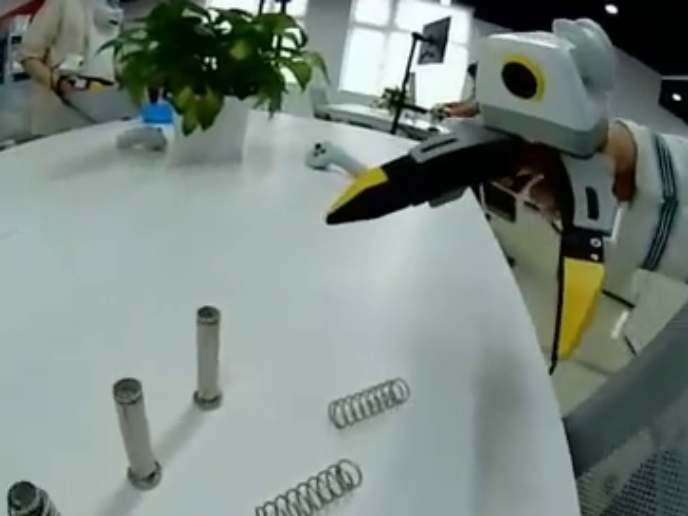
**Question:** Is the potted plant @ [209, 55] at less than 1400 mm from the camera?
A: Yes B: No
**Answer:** A

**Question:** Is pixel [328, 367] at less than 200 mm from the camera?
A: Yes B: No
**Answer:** B

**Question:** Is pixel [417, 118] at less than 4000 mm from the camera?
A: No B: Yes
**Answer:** B

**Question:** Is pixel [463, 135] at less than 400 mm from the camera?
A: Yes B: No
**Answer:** A

